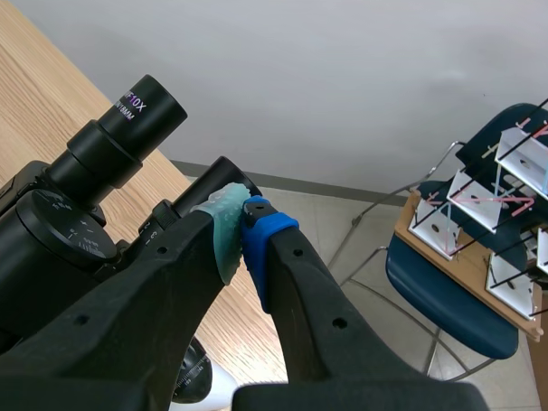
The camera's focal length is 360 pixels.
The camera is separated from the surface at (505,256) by 1.16 m.
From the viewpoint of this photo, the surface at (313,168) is 1.56 m away.
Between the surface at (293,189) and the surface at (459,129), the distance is 0.74 m.
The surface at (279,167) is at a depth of 1.56 m.
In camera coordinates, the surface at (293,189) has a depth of 1.67 m.
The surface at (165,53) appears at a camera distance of 1.04 m.
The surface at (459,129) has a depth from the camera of 1.32 m.
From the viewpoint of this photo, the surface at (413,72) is 1.10 m away.
